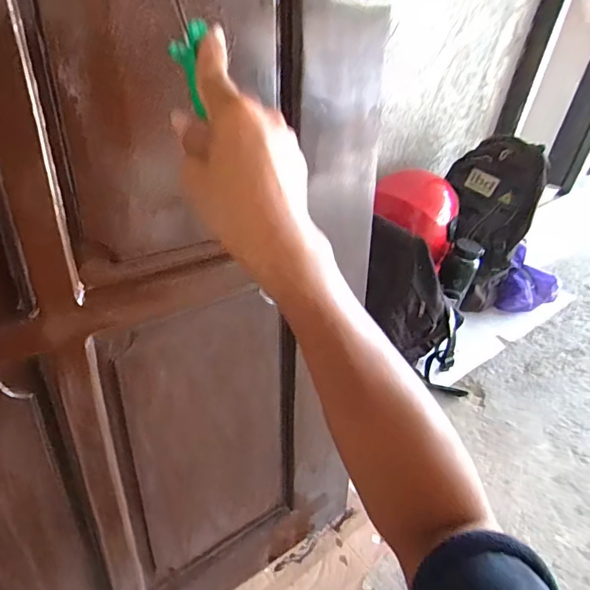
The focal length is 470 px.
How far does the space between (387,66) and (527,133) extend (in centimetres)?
174.8

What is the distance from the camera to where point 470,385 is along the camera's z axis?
1.23 m

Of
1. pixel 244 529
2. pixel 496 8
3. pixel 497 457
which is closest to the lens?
pixel 244 529

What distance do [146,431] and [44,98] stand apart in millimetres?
342

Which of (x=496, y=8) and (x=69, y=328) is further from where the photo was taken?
(x=496, y=8)

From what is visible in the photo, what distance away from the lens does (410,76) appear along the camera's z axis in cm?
125.3

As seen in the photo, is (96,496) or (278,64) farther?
(96,496)

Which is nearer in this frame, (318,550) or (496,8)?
(318,550)

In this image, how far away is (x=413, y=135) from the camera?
4.582 feet

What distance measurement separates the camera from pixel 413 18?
115.8cm

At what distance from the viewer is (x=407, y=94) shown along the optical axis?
128.8 centimetres

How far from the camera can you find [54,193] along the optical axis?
0.38 m

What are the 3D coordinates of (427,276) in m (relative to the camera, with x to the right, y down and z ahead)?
(0.285, -0.040, 1.018)

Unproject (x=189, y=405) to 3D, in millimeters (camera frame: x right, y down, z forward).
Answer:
(-121, 128, 544)

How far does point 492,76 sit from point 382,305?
3.194 feet

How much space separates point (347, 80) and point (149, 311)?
1.065 feet

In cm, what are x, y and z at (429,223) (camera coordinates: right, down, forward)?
(36.2, -19.4, 127.3)

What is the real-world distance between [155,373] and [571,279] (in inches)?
68.51

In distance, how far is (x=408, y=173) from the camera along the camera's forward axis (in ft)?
4.38

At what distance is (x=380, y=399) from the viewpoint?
0.990 ft

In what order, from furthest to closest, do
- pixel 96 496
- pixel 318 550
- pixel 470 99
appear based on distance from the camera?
pixel 470 99 > pixel 318 550 > pixel 96 496

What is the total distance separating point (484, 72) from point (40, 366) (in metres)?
1.56

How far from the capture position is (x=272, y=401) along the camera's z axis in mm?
639
